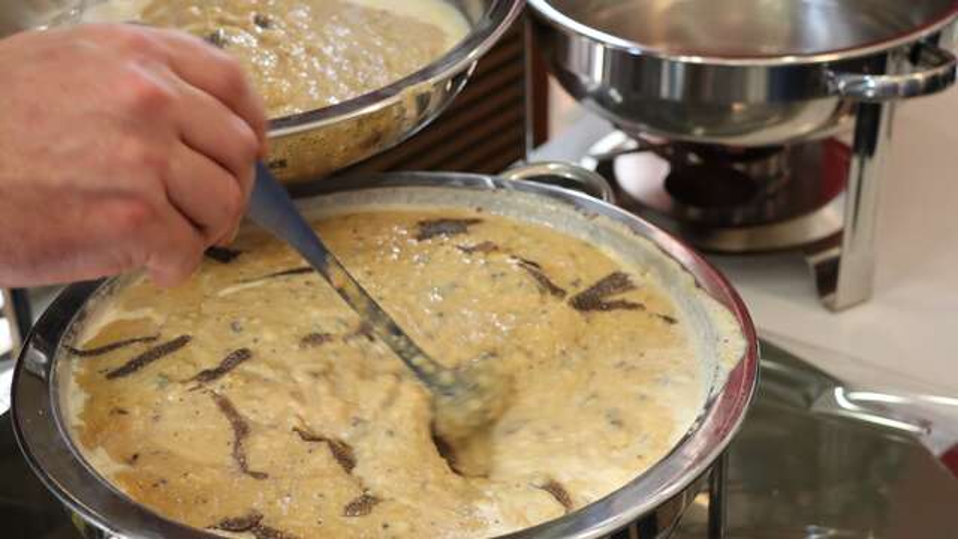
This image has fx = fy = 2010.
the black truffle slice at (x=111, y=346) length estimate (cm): 5.2
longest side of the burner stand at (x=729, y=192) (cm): 19.0
